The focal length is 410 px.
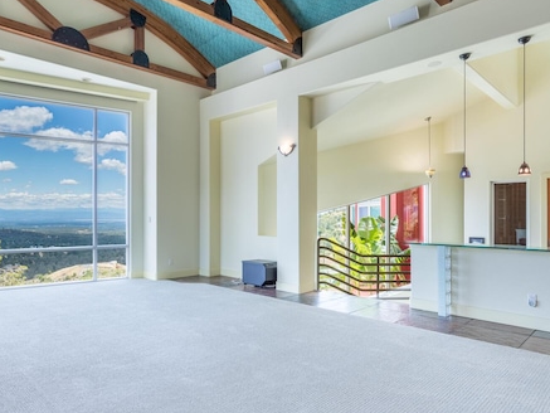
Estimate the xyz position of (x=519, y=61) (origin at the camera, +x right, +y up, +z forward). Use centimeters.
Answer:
(509, 304, 934)

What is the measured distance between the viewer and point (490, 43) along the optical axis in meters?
5.25

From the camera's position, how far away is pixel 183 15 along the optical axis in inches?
304

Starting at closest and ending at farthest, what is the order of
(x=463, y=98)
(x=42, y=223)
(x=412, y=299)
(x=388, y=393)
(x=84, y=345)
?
(x=388, y=393) < (x=84, y=345) < (x=412, y=299) < (x=42, y=223) < (x=463, y=98)

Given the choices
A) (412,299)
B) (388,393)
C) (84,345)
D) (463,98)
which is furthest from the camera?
(463,98)

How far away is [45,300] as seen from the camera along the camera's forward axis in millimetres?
6010

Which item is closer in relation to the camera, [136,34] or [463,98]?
[136,34]

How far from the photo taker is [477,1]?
5.28 meters

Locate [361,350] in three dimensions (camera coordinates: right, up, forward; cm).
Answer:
(83, -141, 405)

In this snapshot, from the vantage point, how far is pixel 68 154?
24.7ft

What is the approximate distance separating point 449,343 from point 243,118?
19.0ft

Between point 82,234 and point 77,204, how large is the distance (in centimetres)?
59

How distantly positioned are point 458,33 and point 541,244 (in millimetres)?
6115

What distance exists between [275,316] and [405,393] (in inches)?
94.9

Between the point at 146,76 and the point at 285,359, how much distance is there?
6322 mm

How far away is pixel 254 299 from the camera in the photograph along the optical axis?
20.8 ft

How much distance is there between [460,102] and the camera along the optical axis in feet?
33.4

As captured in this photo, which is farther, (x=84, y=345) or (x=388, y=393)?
(x=84, y=345)

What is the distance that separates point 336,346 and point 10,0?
6.86 m

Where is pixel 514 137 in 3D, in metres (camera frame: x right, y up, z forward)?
(5.32, 1.52, 9.88)

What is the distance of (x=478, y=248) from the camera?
554 centimetres

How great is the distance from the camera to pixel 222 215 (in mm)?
8826
